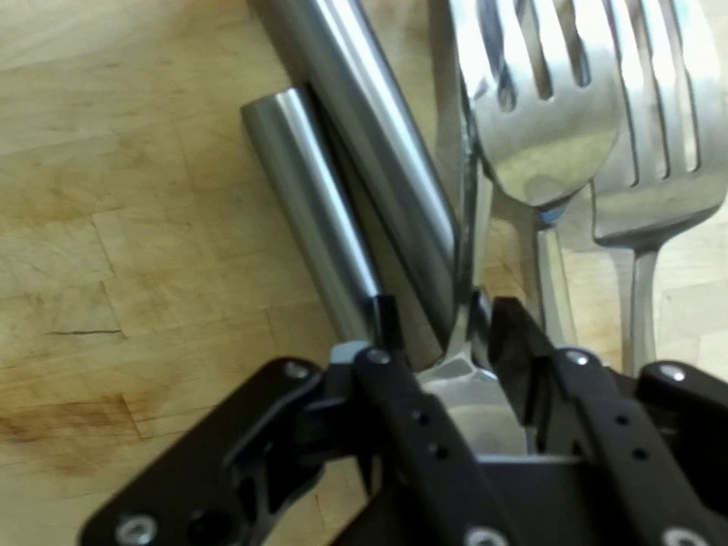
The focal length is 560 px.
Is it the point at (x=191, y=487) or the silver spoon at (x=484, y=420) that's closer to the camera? point at (x=191, y=487)
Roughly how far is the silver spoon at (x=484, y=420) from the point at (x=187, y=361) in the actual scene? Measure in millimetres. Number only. 108
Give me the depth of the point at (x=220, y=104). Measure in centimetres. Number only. 16.5
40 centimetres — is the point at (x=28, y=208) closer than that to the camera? yes
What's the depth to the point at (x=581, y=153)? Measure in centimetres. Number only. 16.0
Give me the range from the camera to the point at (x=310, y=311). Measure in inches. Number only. 7.9
